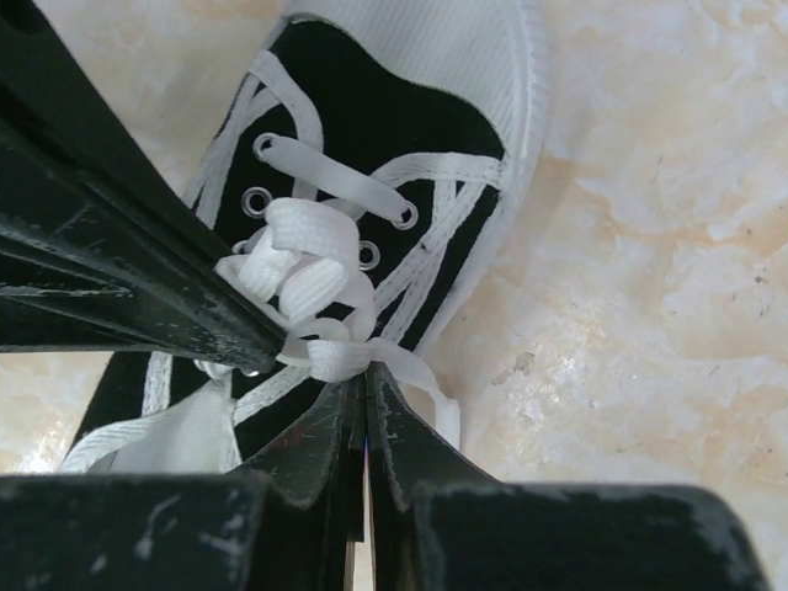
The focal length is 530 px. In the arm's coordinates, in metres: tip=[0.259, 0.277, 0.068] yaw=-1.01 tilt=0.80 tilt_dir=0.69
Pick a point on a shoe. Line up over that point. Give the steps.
Shoe: at (361, 184)
Where the gripper would land: (386, 342)
Gap right in the image ≈ -0.001 m
Gap up in the image ≈ 0.051 m
Image right, in the arm's axes = (cos(yaw), sin(yaw)) = (cos(-1.01), sin(-1.01)) = (0.532, -0.847)
Image up, in the arm's axes = (-sin(yaw), cos(yaw)) = (0.847, 0.532)
Move = gap right * image right + gap up * image up = -0.001 * (0.532, -0.847) + 0.051 * (0.847, 0.532) = (0.043, 0.028) m
New position = tip + move = (0.259, 0.277) + (0.043, 0.028) = (0.302, 0.305) m
Distance to move = sqrt(0.043^2 + 0.028^2) = 0.051 m
Lined up to begin with (within 0.02 m)? 0.051 >= 0.02, so no
